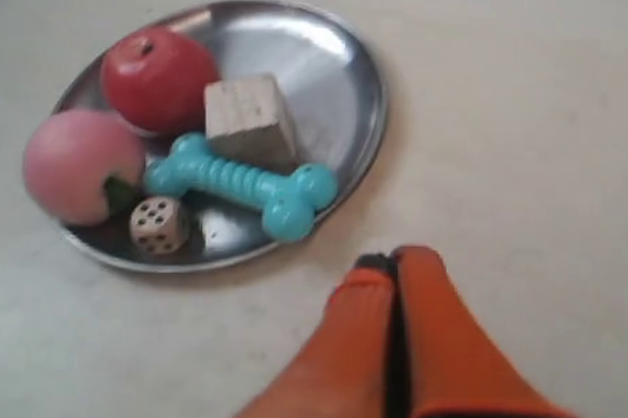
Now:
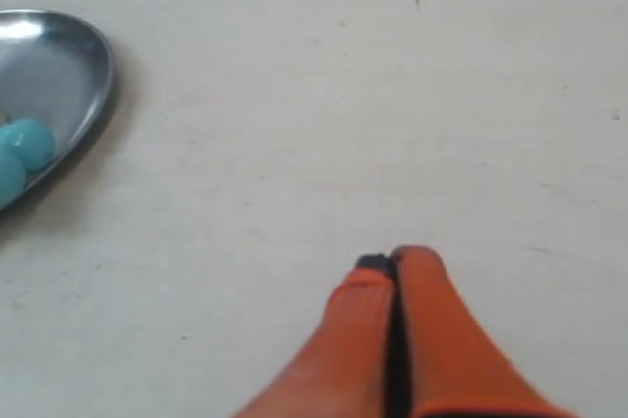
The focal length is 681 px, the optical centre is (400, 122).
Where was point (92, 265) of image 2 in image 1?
hidden
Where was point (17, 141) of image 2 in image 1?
[309, 187]
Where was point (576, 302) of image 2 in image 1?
out of view
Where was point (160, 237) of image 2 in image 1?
hidden
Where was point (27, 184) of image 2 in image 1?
[312, 224]
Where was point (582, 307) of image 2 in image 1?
out of view
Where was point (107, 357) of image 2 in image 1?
out of view
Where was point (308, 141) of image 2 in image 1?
[549, 243]
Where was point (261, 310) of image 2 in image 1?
out of view
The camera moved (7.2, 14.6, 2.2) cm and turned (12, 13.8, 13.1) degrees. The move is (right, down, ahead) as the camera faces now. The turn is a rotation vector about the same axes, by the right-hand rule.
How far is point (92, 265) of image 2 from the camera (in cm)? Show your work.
Match in image 1: hidden, so can't triangulate
Depth by eye ≈ 35.5 cm
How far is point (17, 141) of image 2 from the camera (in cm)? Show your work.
Match in image 1: (309, 187)
Lens distortion: small
Corrected for the turn = (309, 187) rotated by (-12, -13.8, -13.1) degrees = (162, 386)
Parallax in y = 386 - 141 = 245 px
Pixels from centre = 386 - 122 = 264 px
Depth = (focal length * move down - pixels from centre * move ahead) / parallax = (681 * 14.6 - 264 * 2.2) / 245 = (9942.6 - 580.8) / 245 = 9361.8 / 245 = 38.2 cm
